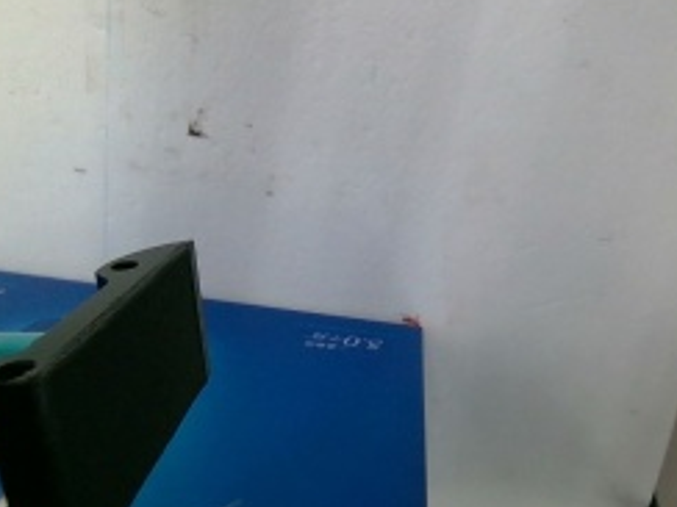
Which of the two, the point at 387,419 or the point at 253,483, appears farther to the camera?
the point at 387,419

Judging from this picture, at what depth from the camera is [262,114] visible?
11.05 inches

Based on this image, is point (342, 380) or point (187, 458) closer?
point (187, 458)

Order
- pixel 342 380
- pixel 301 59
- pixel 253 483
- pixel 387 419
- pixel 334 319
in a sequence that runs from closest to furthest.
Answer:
pixel 253 483
pixel 387 419
pixel 342 380
pixel 301 59
pixel 334 319

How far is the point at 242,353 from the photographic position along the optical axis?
0.845 feet

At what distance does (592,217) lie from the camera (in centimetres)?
27.5

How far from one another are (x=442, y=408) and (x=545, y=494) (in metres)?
0.08

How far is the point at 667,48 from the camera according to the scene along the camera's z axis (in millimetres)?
251

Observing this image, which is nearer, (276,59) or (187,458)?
(187,458)

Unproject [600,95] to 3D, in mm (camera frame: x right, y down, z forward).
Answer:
(119, -72, 260)

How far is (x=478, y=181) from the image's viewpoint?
27.7cm

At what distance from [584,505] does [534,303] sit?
126 mm

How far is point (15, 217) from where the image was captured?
1.009 feet

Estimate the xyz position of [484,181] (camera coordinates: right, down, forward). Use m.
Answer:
(0.069, -0.034, 0.277)

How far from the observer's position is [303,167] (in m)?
0.28

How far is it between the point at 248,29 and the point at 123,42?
2.19 inches

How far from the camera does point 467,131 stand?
27.2cm

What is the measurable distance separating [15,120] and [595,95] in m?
0.26

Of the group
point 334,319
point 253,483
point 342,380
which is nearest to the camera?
point 253,483

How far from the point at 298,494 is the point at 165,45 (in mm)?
201

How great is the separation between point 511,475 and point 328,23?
248mm

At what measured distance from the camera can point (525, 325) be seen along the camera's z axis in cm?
29.4

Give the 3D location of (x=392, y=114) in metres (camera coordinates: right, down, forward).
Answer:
(0.025, -0.063, 0.274)
